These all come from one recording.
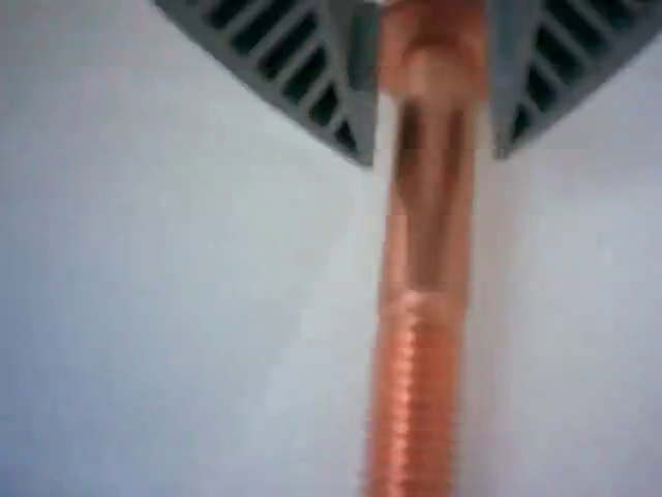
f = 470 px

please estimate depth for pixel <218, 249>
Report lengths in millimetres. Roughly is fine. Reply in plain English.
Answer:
I'd estimate 137 mm.
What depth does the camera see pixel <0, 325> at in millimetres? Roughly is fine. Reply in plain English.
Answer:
I'd estimate 142 mm.
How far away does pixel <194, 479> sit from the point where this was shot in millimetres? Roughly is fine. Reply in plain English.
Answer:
It's 174 mm away.
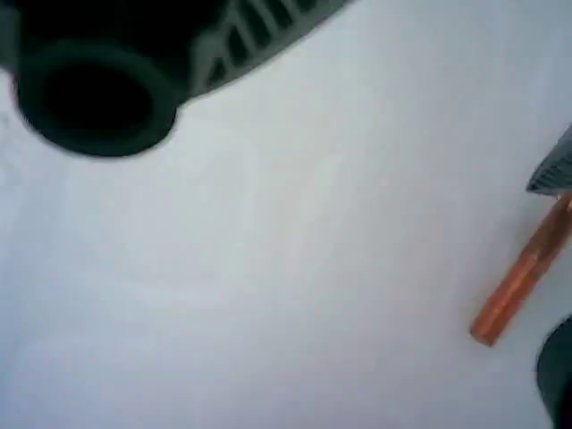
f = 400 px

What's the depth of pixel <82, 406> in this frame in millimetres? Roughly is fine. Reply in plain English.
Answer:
The camera is 280 mm from pixel <82, 406>.
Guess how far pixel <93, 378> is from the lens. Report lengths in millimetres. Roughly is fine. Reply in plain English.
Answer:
Depth: 280 mm.
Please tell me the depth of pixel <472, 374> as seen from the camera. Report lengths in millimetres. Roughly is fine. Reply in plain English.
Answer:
Approximately 273 mm.
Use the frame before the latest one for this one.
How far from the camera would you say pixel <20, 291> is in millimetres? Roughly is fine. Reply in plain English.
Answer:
Close to 138 mm.
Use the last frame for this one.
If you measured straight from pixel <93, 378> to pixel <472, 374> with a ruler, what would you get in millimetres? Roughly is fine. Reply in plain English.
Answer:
About 259 mm, straight-line.
